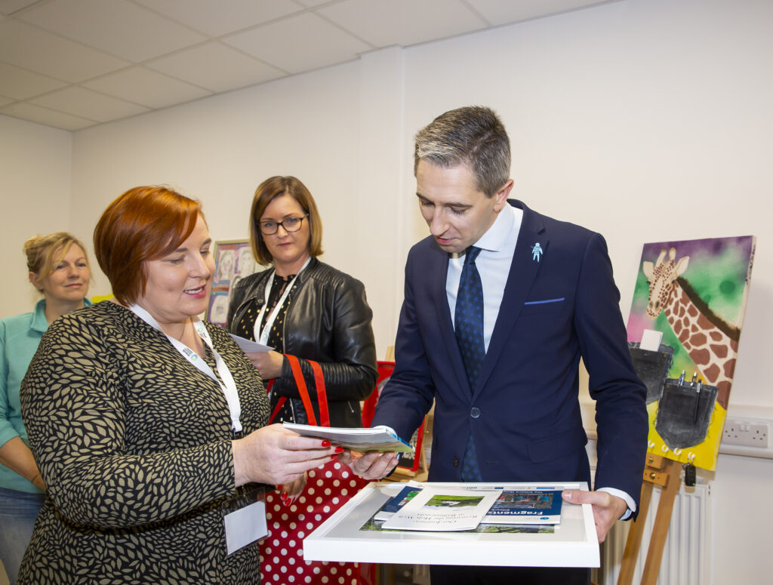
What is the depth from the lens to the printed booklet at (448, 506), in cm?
119.2
